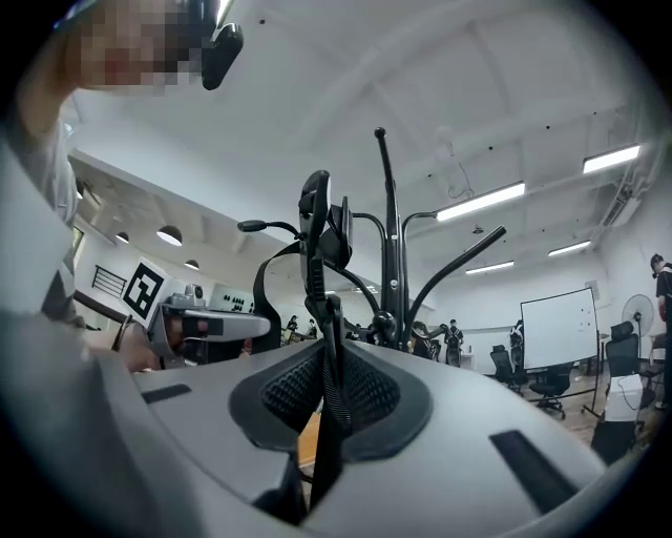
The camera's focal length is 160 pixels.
[INFO] the spot at (377, 176) range from camera: 2.38 meters
[INFO] range offset the spot at (420, 197) behind the spot at (375, 124): 0.81 meters
[INFO] the spot at (195, 333) observed depth: 0.13 meters
[INFO] depth of the spot at (252, 331): 0.15 meters
